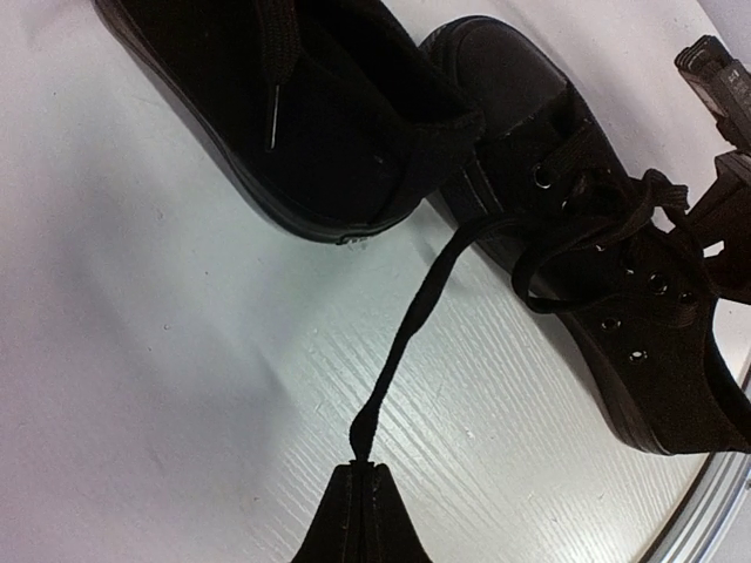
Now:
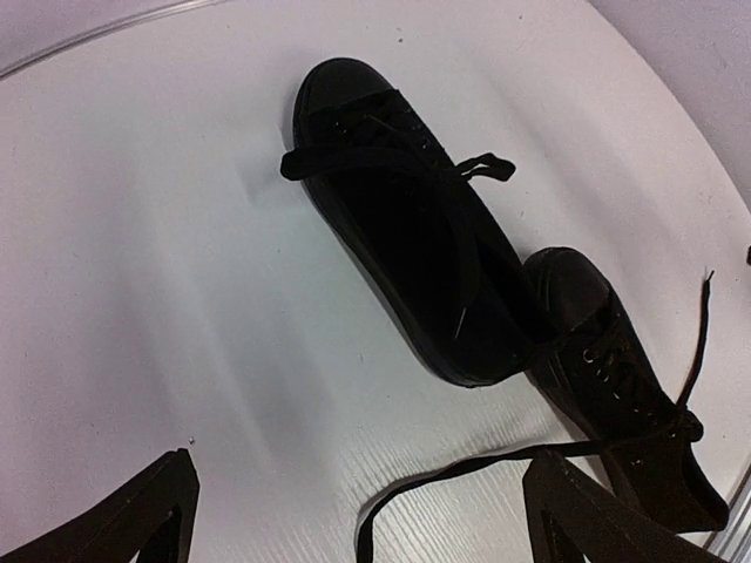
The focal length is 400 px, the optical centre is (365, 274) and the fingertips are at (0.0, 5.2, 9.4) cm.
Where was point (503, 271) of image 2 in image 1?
[361, 27]
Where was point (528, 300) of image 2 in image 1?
[404, 58]
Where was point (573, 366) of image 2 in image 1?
[517, 195]
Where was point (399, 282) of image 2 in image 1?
[186, 77]
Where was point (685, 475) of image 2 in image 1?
[708, 373]
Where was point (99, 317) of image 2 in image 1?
out of view
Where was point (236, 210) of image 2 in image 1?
[10, 62]
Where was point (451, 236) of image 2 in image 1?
out of view
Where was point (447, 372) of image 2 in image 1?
[285, 216]
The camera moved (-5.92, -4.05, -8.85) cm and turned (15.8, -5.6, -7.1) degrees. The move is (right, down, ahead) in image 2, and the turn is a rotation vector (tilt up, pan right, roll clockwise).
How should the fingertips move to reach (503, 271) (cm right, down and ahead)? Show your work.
Match in image 1: (361, 27)
Lens distortion: too large to triangulate
Depth by eye ≈ 20.5 cm
Right of the camera ≈ 7.4 cm
Down from the camera ≈ -0.2 cm
From the fingertips = (right, down, depth) - fingertips = (7.4, -0.2, 20.5) - (0.0, 5.2, 9.4) = (7.4, -5.4, 11.1) cm
Would the fingertips close on that exact spot? no
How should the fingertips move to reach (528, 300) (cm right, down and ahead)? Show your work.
Match in image 1: (404, 58)
Lens distortion: too large to triangulate
Depth by eye ≈ 19.6 cm
Right of the camera ≈ 8.5 cm
Down from the camera ≈ 1.4 cm
From the fingertips = (right, down, depth) - fingertips = (8.5, 1.4, 19.6) - (0.0, 5.2, 9.4) = (8.5, -3.8, 10.2) cm
Would the fingertips close on that exact spot? no
